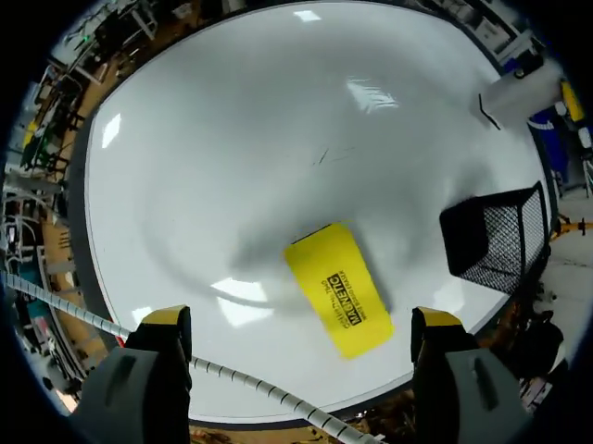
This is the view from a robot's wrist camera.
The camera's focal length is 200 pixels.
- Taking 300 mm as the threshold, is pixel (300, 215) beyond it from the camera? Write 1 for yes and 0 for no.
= 0
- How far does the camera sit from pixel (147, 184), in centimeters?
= 16.1
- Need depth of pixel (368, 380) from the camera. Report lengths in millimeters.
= 158
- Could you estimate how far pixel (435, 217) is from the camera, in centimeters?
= 15.9
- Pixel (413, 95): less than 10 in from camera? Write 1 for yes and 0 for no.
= 1
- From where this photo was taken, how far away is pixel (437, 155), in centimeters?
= 15.9
